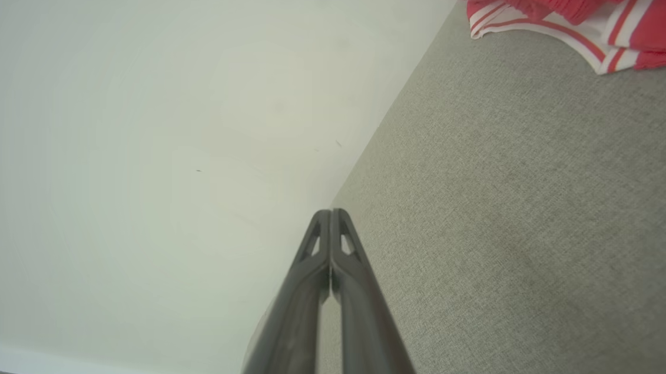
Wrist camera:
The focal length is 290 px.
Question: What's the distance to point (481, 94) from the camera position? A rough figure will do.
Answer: Maybe 25 centimeters.

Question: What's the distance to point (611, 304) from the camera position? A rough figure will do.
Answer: Maybe 12 centimeters.

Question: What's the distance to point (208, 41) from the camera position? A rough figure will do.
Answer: Maybe 51 centimeters.

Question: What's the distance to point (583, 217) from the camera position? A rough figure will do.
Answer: Maybe 14 centimeters.

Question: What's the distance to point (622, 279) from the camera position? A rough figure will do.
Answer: Maybe 12 centimeters.

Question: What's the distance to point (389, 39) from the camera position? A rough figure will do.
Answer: Maybe 52 centimeters.

